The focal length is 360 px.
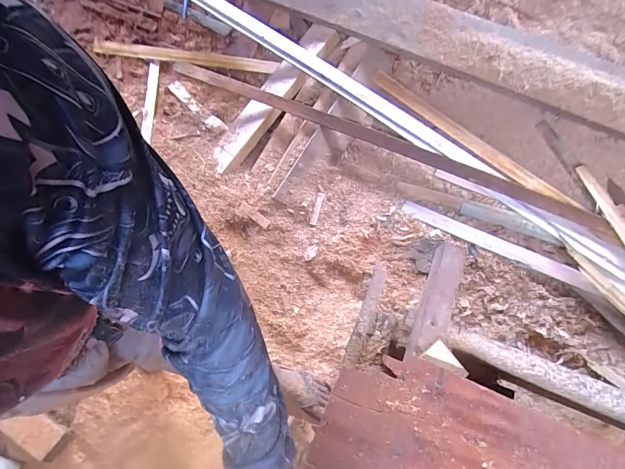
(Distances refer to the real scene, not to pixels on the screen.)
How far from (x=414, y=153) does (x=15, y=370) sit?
1278mm

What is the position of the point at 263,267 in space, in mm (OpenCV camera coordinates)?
(-172, 120, 1270)

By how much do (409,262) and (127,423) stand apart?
40.69 inches

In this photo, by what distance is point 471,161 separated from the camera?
1.324m

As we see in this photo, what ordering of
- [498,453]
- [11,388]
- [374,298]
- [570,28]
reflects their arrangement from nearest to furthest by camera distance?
[11,388], [498,453], [374,298], [570,28]

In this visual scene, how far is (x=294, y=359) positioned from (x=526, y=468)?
716mm

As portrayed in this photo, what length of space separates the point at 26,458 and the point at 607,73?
217.0cm

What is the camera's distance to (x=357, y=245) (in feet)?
4.153

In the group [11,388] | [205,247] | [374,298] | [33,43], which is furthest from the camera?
[374,298]

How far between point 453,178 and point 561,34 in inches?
25.51

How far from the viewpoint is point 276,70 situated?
152.6 cm

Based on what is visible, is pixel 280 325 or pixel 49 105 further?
pixel 280 325

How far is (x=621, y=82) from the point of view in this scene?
1184 mm

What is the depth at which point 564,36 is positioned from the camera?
1.331 metres

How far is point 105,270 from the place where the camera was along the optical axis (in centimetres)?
21.5

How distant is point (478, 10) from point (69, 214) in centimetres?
166.5

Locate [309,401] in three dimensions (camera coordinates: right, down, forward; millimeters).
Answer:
(-8, 474, 999)

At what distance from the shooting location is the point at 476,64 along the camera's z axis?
1.290 m

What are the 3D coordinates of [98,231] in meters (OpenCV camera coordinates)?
(-0.109, -0.001, 0.184)

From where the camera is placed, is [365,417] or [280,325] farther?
[280,325]

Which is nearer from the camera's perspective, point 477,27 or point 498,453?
point 498,453

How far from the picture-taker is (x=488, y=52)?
4.217 feet

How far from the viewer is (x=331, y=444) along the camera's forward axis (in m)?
0.548
